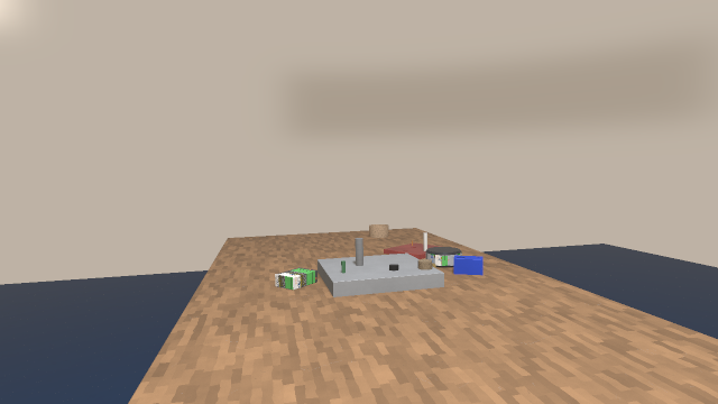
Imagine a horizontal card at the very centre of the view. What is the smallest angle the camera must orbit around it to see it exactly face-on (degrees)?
~86 degrees

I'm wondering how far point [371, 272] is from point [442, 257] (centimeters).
~21.6 cm

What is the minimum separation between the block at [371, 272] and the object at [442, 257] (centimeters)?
~4.0 cm

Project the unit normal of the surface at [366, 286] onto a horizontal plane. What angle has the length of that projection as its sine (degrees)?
~90 degrees

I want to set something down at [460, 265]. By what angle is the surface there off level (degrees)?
~88 degrees

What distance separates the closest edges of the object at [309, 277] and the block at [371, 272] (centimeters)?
~1.3 cm

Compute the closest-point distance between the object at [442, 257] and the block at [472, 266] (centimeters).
~2.4 cm

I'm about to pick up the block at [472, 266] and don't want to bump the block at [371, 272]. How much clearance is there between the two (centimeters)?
~6.2 cm

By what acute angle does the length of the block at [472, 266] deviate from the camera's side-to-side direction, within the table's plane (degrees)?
~16 degrees

